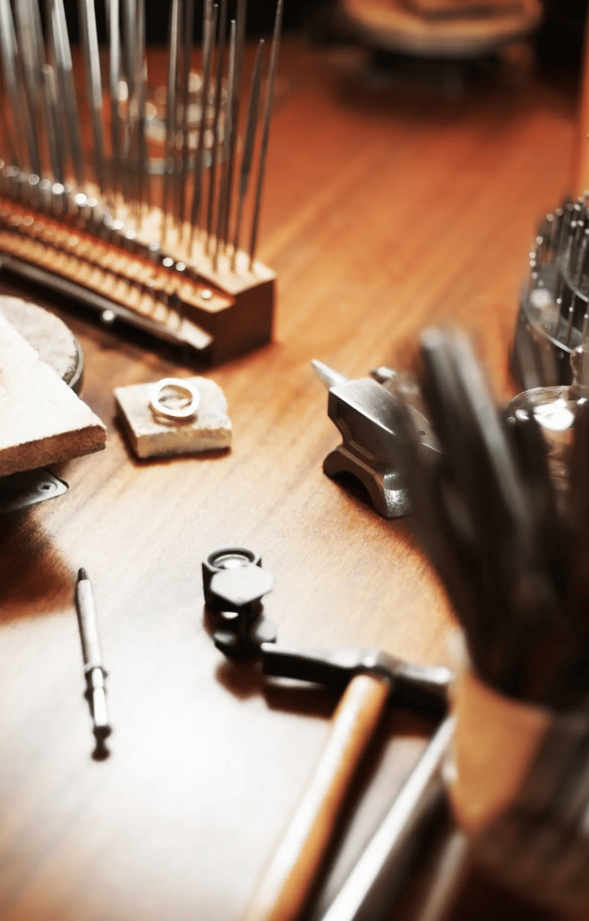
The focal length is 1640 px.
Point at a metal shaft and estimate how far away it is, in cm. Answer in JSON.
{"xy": [226, 152], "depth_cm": 78.2}
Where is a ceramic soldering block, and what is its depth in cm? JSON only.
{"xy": [171, 430], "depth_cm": 70.5}
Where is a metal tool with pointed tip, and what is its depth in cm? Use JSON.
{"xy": [92, 656], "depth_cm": 60.7}
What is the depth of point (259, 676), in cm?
61.2
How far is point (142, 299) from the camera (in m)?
0.79
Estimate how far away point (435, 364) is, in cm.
48.6
